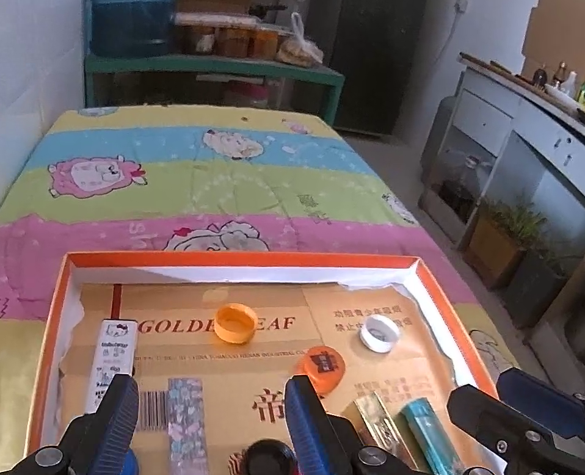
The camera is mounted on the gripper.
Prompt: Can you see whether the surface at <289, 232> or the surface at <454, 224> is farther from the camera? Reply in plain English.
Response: The surface at <454, 224> is deeper.

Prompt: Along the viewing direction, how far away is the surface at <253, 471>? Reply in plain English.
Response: Its depth is about 17.3 cm.

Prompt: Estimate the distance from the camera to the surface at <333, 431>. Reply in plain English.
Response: I'd say 8.7 cm.

